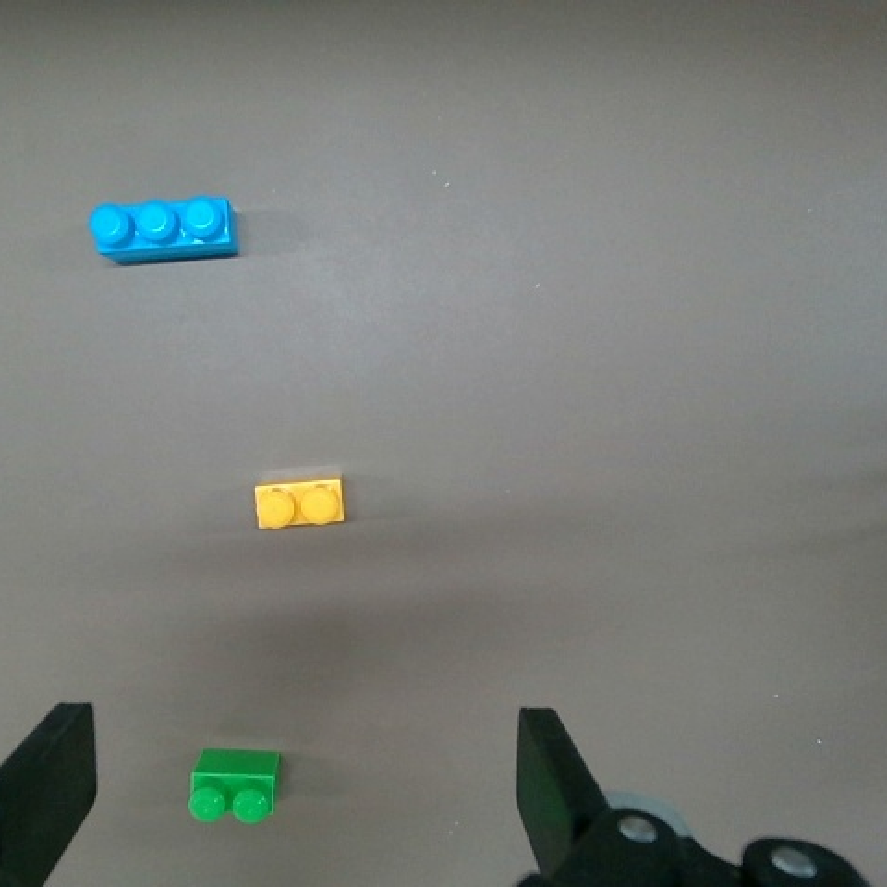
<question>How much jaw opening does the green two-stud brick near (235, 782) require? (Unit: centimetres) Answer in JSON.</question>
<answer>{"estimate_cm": 6.5}</answer>
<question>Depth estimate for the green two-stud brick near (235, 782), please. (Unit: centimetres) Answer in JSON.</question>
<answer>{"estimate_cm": 53.5}</answer>
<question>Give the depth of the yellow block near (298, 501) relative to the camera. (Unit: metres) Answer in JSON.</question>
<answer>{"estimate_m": 0.513}</answer>
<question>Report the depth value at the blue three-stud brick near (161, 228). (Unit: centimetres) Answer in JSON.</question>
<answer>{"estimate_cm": 48.6}</answer>
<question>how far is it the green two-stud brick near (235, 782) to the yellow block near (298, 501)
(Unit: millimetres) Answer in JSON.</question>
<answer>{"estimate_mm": 219}</answer>
